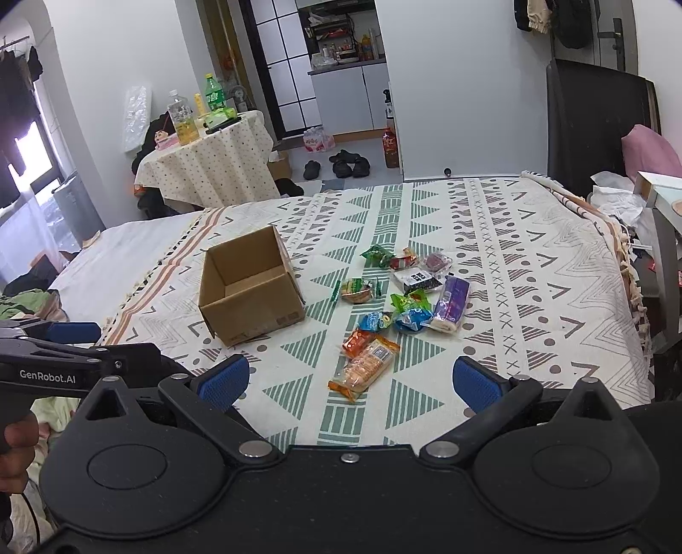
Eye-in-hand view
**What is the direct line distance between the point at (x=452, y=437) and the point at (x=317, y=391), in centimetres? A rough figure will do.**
Approximately 39 cm.

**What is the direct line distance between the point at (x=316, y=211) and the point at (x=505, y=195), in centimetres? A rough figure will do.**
Approximately 51 cm.

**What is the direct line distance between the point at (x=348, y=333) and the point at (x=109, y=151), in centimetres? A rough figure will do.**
Approximately 192 cm.

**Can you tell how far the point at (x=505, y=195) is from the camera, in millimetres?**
Approximately 707 mm.

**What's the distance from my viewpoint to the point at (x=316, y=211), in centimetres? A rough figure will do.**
Approximately 87 cm.

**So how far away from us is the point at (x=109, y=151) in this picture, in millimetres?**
Approximately 1403 mm.

